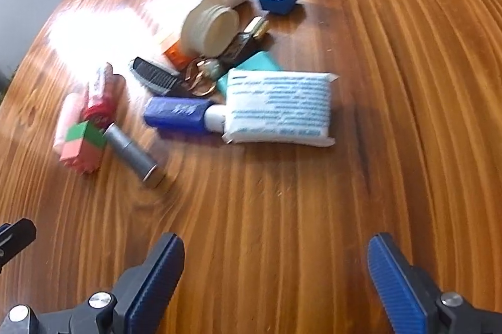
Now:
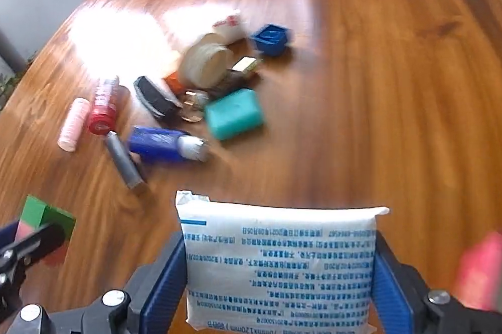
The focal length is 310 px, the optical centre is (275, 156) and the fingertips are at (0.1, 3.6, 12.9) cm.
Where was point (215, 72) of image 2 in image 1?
[223, 37]
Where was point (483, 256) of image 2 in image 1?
out of view
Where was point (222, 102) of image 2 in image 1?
[237, 68]
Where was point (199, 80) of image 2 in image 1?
[206, 48]
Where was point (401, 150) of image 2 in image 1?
[444, 92]
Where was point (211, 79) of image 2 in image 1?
[220, 45]
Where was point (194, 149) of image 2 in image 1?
[219, 119]
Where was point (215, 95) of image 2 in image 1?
[226, 61]
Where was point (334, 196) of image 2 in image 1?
[385, 147]
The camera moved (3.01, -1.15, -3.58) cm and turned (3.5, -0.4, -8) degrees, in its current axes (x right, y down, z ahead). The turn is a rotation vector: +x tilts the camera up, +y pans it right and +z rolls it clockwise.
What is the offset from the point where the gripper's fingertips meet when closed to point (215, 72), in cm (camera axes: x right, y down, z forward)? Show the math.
Match in image 1: (223, 37)
Lens distortion: small
Without the rotation = (223, 37) rotated by (-3.5, 0.4, 8) degrees = (242, 53)
Shift in x = 242 - 215 = 27 px
Pixels from centre = 242 - 275 = -33 px
Depth = (focal length · move right - pixels from centre · move ahead) / shift = (310 · 3.01 - (-33) · (-3.58)) / 27 = (933.1 - 118.14) / 27 = 814.96 / 27 = 30.2 cm
Right of the camera ≈ -6.0 cm
Down from the camera ≈ -8.6 cm
Offset = (right, down, depth) - fingertips = (-6.0, -8.6, 30.2) - (0.1, 3.6, 12.9) = (-6.1, -12.2, 17.3) cm
Between the fingers? no
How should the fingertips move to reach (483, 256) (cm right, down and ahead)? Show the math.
Match in image 1: out of view, so can't triangulate
Depth by eye ≈ 15.3 cm
Right of the camera ≈ 12.9 cm
Down from the camera ≈ 6.2 cm
Offset = (right, down, depth) - fingertips = (12.9, 6.2, 15.3) - (0.1, 3.6, 12.9) = (12.8, 2.6, 2.4) cm
Between the fingers? no
